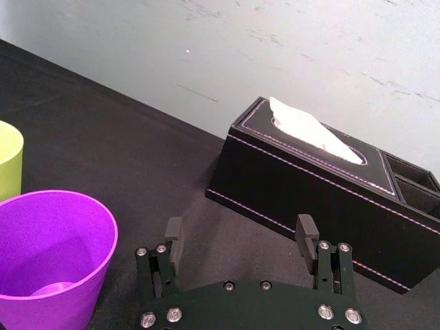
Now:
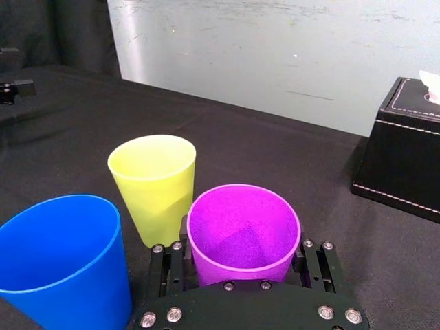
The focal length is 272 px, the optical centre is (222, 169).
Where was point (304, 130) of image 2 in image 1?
[178, 129]
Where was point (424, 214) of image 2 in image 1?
[258, 220]
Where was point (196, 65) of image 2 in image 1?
[81, 33]
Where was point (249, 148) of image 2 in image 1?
[116, 140]
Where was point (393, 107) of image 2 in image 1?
[243, 125]
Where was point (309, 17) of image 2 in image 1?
[204, 17]
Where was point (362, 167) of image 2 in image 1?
[215, 174]
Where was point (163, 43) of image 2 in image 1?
out of view
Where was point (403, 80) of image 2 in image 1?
[262, 100]
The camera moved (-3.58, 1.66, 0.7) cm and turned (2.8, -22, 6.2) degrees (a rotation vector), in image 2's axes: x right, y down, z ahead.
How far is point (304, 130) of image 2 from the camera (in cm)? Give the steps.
Match in image 1: (178, 129)
Lens distortion: small
Without the rotation = (178, 129) rotated by (-2.8, 22, -6.2) degrees = (280, 142)
Parallax in x = 280 - 304 = -24 px
Pixels from centre = 280 - 222 = 58 px
Depth = (focal length · move right - pixels from centre · move ahead) / parallax = (272 · (-3.58) - 58 · 0.7) / (-24) = (-973.76 - 40.6) / (-24) = -1014.36 / (-24) = 42.3 cm
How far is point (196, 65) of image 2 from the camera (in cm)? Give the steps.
Match in image 1: (81, 33)
Lens distortion: small
Without the rotation = (81, 33) rotated by (-2.8, 22, -6.2) degrees = (187, 72)
Parallax in x = 187 - 196 = -9 px, too small to triangulate
Depth by eye ≈ 84.3 cm
